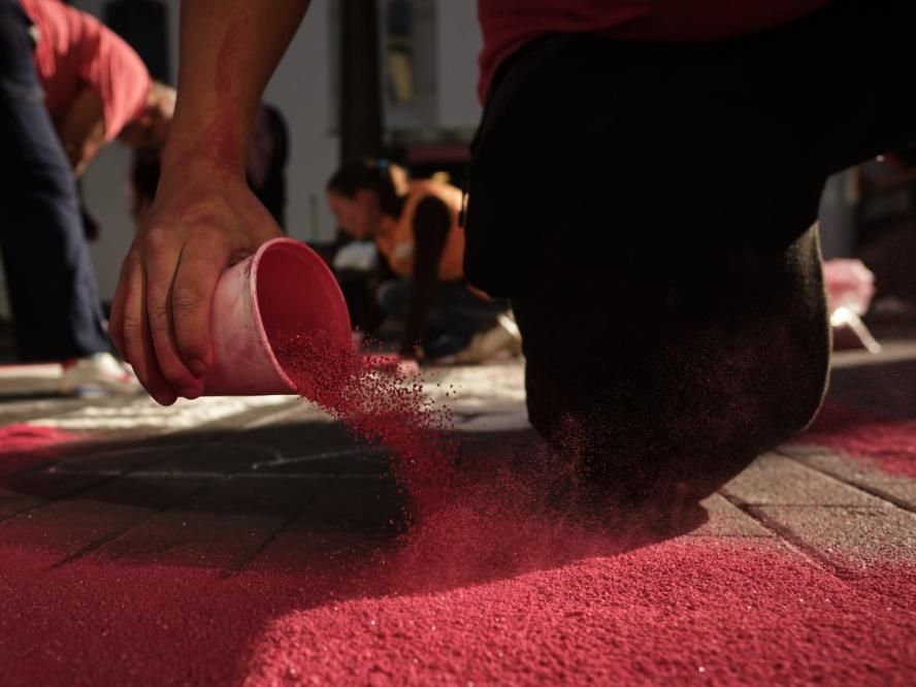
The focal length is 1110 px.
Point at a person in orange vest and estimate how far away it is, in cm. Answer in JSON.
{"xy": [416, 255], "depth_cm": 387.6}
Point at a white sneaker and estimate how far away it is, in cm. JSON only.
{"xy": [98, 377], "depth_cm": 303.4}
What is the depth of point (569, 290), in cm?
156.5
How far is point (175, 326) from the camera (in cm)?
126.0
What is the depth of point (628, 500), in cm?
153.7
